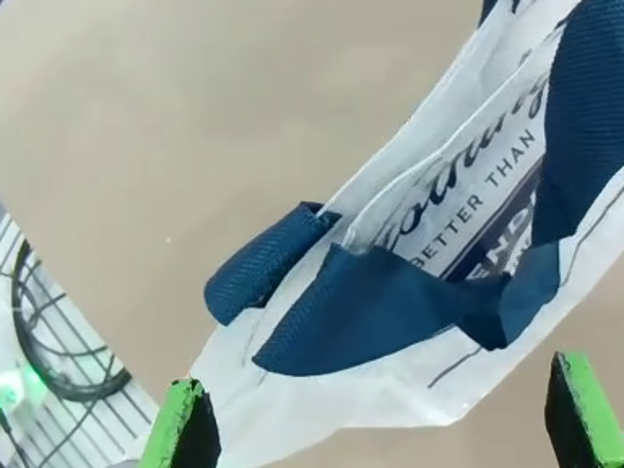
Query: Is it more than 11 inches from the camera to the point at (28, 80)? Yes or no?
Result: yes
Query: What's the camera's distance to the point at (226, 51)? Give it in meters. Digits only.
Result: 0.488
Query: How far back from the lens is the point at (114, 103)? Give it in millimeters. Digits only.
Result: 527
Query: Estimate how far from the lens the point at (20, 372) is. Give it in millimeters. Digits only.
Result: 669
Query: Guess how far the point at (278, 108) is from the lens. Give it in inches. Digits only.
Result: 18.2
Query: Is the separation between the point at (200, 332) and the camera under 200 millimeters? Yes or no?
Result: no
